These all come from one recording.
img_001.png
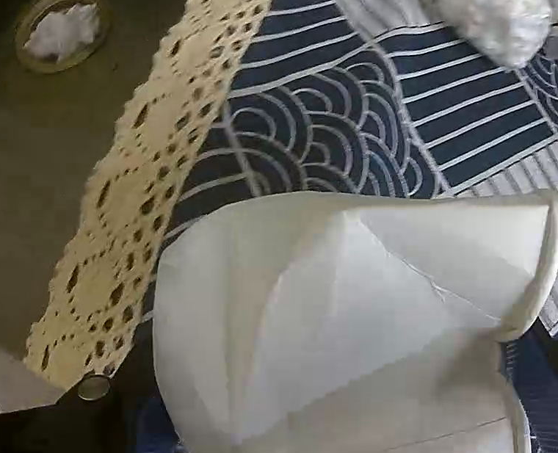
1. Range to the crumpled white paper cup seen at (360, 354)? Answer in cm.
8.1 cm
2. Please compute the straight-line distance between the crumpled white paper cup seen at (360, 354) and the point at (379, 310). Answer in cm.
0.9 cm
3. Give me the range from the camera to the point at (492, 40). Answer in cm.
17.5 cm
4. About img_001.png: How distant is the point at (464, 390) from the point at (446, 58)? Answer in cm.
16.0 cm
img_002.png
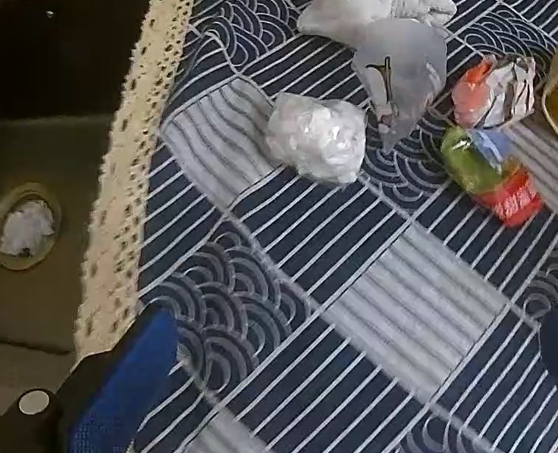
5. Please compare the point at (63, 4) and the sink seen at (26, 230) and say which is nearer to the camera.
The point at (63, 4)
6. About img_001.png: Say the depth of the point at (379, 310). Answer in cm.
8.1 cm
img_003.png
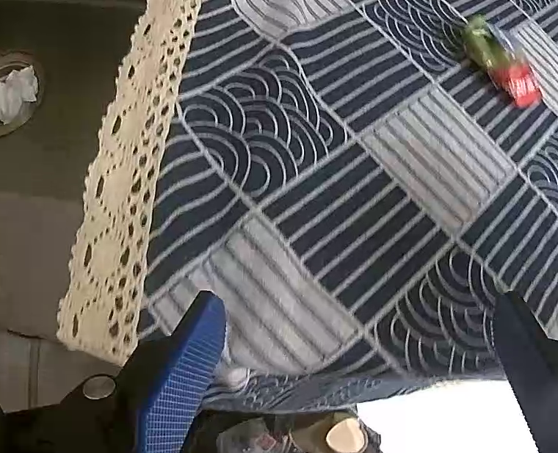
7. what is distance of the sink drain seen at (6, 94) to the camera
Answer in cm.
41.2 cm
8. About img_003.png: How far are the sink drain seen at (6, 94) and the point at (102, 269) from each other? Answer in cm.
34.6 cm
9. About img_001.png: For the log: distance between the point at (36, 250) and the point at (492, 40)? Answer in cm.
21.1 cm
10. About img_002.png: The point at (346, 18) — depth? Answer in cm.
26.8 cm
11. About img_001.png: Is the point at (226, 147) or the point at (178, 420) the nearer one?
The point at (178, 420)
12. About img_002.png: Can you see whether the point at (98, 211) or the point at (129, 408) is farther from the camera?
The point at (98, 211)
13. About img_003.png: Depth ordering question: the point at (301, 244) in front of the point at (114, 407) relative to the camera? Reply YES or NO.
NO
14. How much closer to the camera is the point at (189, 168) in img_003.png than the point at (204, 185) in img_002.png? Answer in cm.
4.8 cm
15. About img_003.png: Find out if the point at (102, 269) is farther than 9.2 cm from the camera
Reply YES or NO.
YES
